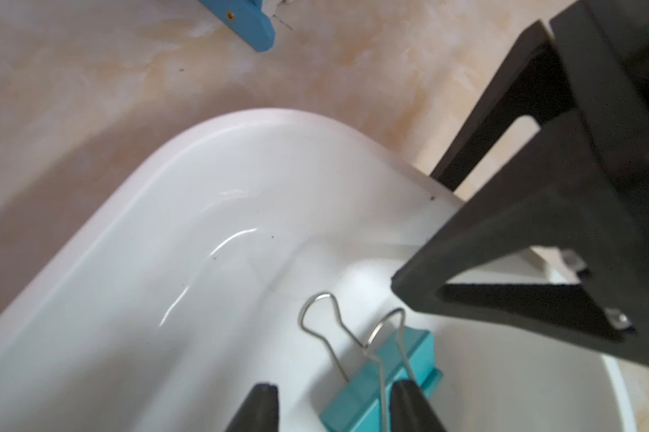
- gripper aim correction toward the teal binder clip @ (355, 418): right: 1 cm; down: 4 cm
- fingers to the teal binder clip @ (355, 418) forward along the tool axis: 2 cm
